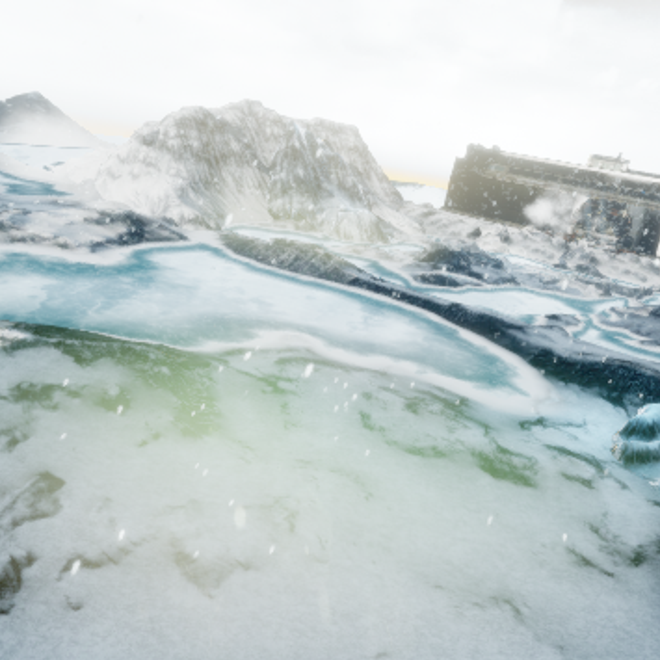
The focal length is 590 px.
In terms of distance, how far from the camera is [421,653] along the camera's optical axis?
21.5 feet

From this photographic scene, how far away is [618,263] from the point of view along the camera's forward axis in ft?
111

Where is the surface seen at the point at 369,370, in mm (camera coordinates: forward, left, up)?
(13678, -875, -875)

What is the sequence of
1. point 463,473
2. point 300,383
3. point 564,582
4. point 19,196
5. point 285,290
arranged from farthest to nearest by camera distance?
point 19,196
point 285,290
point 300,383
point 463,473
point 564,582

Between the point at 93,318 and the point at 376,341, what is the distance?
7.61m

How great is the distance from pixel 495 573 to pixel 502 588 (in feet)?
0.87

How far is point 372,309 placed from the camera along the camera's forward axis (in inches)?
779

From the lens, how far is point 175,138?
28.6 m

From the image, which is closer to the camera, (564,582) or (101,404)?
(564,582)

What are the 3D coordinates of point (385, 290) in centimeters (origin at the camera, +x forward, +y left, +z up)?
(2105, -196, 146)

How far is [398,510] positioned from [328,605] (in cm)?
229

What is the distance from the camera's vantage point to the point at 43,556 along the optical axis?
262 inches

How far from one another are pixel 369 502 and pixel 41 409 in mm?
5069

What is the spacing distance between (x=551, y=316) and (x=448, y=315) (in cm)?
472

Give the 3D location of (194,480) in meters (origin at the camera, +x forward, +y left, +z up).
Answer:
(8.52, 1.91, -2.07)

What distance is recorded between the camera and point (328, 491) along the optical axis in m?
8.92

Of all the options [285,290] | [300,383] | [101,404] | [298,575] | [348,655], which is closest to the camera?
[348,655]

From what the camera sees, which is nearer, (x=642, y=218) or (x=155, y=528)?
(x=155, y=528)

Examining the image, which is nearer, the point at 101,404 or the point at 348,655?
the point at 348,655

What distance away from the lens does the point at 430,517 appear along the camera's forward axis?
8.96 m

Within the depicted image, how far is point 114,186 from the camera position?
28.0 m

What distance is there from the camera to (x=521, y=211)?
1573 inches

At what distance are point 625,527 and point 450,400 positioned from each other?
14.0 ft
